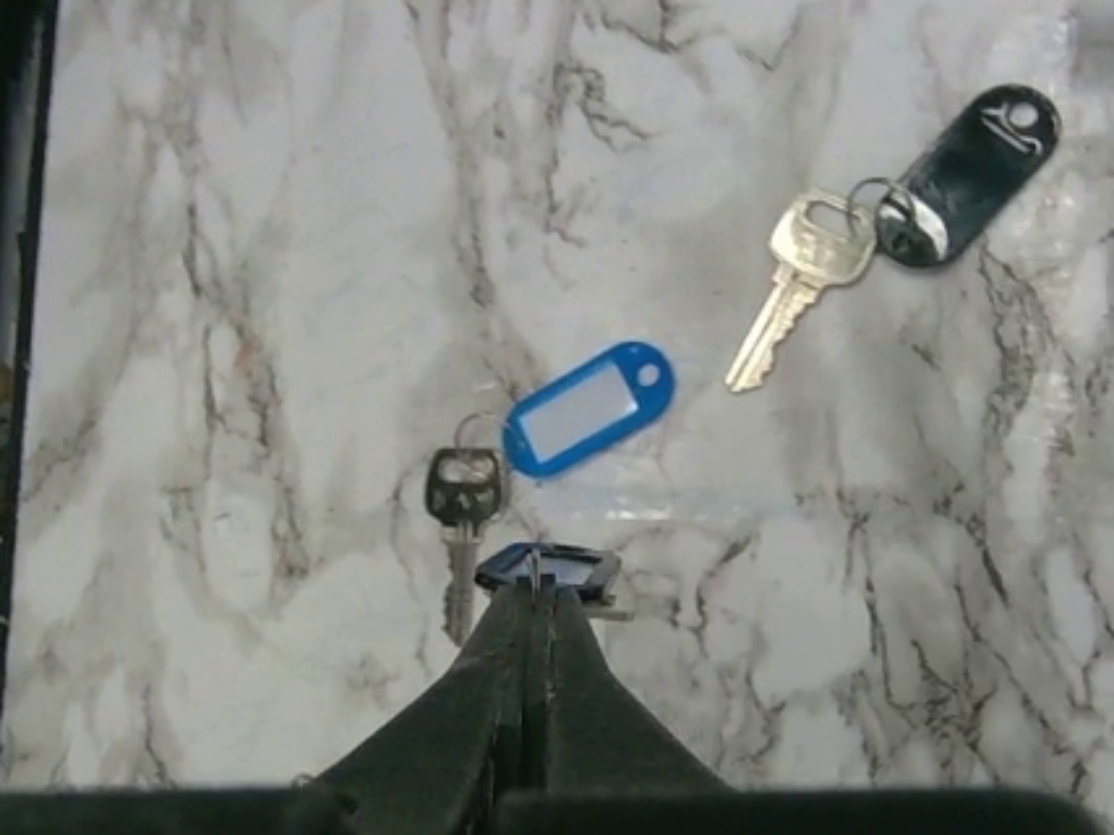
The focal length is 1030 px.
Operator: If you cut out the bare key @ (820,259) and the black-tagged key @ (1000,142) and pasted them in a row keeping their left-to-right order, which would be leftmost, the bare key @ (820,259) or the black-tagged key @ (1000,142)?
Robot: The bare key
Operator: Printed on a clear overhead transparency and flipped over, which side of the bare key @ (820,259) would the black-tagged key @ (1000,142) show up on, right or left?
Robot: Left
